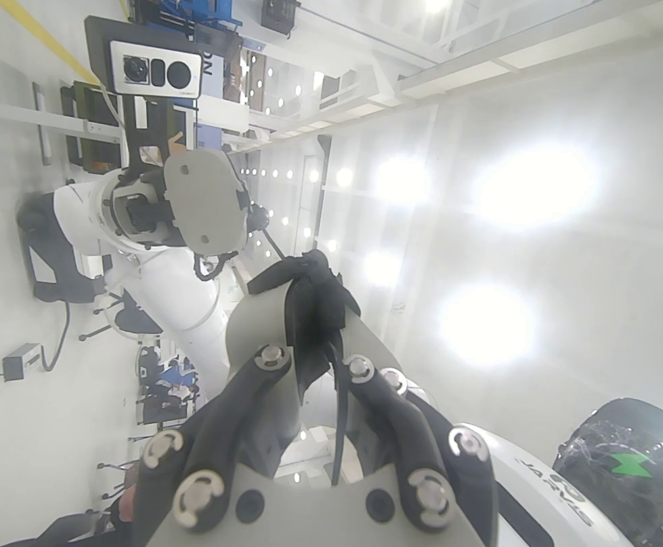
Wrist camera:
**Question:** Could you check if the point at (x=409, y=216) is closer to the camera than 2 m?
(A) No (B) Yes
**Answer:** A

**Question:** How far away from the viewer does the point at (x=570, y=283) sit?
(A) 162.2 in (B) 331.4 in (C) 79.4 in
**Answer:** A

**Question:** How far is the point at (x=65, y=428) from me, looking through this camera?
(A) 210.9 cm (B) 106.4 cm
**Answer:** A

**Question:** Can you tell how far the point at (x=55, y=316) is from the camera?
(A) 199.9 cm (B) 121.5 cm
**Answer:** A

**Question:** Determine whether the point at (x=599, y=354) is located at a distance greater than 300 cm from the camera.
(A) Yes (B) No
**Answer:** A

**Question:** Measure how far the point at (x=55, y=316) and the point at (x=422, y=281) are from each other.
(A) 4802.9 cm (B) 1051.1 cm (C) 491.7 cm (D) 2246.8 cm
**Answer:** C

